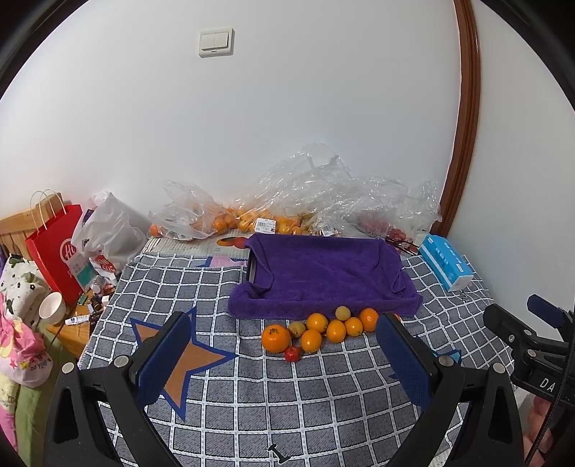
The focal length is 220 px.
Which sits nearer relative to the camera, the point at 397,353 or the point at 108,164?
the point at 397,353

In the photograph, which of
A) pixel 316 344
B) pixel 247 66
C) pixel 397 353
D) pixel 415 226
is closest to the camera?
pixel 397 353

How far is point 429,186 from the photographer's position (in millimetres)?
575

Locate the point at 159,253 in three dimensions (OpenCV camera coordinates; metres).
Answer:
(-0.297, 0.041, 0.452)

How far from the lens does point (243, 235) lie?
565 millimetres

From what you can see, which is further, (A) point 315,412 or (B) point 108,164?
(B) point 108,164

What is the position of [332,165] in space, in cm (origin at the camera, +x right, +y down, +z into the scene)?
(12.4, -19.1, 59.0)

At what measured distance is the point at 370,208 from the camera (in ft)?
1.67

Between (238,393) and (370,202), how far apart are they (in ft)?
1.57

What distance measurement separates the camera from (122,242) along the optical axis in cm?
49.8

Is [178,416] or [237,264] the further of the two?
[237,264]

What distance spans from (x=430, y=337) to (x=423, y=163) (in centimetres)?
55.0

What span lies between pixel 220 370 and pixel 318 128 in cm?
58.3

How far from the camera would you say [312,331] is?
310mm

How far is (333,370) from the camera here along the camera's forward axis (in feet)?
0.89

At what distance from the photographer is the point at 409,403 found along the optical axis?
0.695ft

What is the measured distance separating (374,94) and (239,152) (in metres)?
0.41

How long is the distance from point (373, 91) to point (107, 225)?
31.88 inches

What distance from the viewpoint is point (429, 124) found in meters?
0.54

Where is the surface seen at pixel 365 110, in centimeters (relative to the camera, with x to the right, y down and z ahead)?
(21.7, -34.7, 52.6)

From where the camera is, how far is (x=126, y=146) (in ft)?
1.63

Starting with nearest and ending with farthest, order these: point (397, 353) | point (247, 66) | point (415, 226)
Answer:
point (397, 353)
point (247, 66)
point (415, 226)

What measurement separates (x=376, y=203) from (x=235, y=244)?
1.167ft
